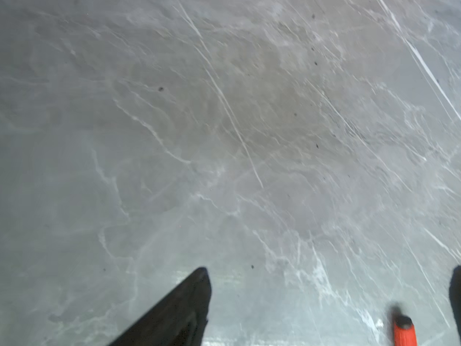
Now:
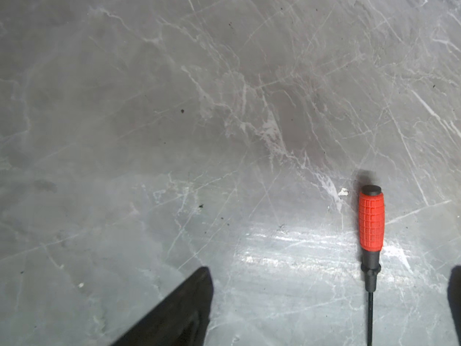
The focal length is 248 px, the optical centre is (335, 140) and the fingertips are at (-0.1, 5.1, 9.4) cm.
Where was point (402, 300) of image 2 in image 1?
out of view
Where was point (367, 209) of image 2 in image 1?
[403, 341]
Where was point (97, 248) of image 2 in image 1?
out of view
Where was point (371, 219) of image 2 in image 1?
out of view
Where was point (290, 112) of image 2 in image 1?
[333, 258]
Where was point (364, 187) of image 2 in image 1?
[397, 319]
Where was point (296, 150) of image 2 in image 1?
[339, 289]
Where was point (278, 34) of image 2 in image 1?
[322, 197]
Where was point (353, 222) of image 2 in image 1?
out of view
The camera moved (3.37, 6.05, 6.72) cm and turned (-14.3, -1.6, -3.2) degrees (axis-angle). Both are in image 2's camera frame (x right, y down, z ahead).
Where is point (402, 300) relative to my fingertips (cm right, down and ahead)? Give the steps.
Same point in image 1: out of view, so can't triangulate
Depth ≈ 20.2 cm
Right of the camera ≈ 5.5 cm
Down from the camera ≈ 12.2 cm
Offset = (right, down, depth) − fingertips = (5.5, 12.2, 20.2) − (-0.1, 5.1, 9.4) = (5.6, 7.1, 10.8) cm
Between the fingers? no
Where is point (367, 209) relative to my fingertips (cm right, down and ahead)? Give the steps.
Same point in image 1: (403, 341)
Lens distortion: small, but non-square pixels can throw off triangulation
Depth ≈ 17.7 cm
Right of the camera ≈ 2.3 cm
Down from the camera ≈ 4.6 cm
Offset = (right, down, depth) − fingertips = (2.3, 4.6, 17.7) − (-0.1, 5.1, 9.4) = (2.4, -0.5, 8.3) cm
Between the fingers? no
